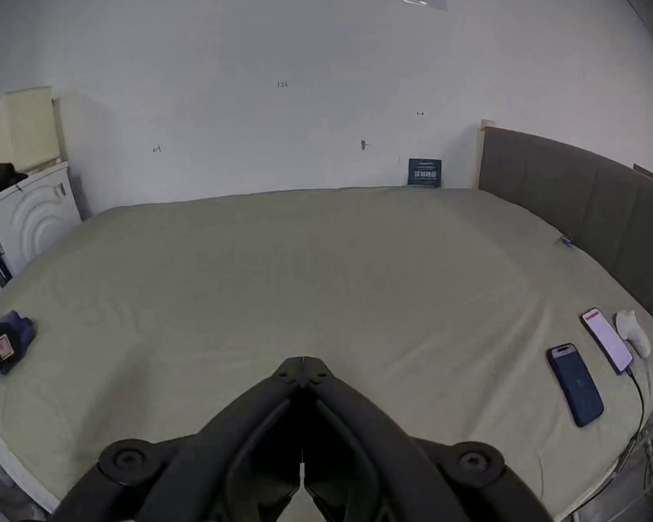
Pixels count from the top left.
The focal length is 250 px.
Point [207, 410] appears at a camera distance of 10 in.
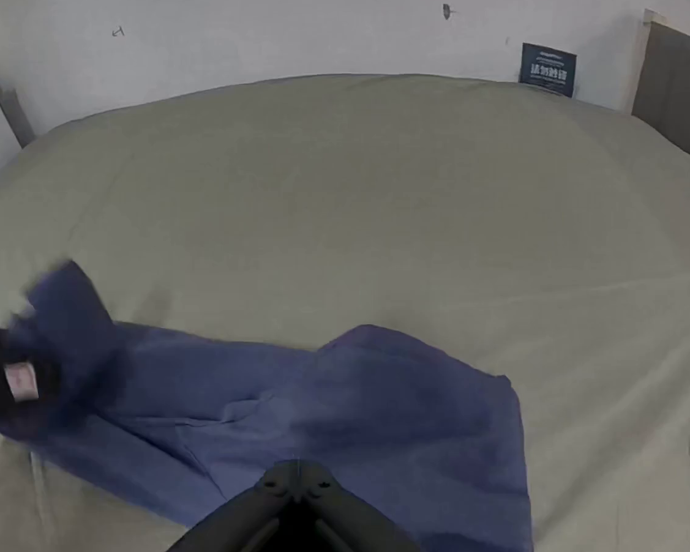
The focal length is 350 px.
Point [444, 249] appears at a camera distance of 13 in.
